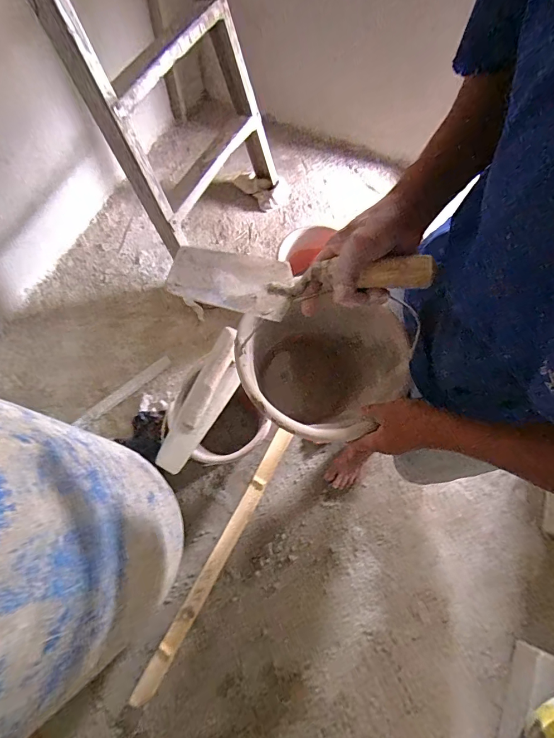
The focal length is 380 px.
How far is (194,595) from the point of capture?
3.404ft

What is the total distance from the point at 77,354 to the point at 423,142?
1.643m

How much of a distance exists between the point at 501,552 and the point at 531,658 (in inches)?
9.43

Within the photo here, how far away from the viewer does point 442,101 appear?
5.568 feet

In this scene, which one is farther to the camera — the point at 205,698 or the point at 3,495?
the point at 205,698

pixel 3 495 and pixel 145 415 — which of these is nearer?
pixel 3 495

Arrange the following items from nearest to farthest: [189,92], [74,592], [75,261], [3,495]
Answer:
[3,495]
[74,592]
[75,261]
[189,92]

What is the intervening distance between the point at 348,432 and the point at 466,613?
2.864 feet

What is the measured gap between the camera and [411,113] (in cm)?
171.5

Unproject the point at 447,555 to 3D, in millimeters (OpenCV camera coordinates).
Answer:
(483, 529, 1089)

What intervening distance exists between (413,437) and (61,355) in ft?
3.907

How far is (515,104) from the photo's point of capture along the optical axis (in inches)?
13.92

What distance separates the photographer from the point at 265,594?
1.060 m

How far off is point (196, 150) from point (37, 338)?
3.287ft

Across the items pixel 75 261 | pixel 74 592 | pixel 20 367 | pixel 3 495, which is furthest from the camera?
pixel 75 261

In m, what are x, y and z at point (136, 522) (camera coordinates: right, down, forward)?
(-0.239, 0.262, 0.657)

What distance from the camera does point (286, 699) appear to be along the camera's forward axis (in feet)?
3.257

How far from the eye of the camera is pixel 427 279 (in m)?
0.395

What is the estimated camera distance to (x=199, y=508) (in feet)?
3.698

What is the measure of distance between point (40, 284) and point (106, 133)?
0.690 m

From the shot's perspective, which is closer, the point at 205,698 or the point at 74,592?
the point at 74,592

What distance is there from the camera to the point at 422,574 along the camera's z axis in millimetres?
1077

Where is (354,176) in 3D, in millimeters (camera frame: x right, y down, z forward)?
(320, -801, 1596)
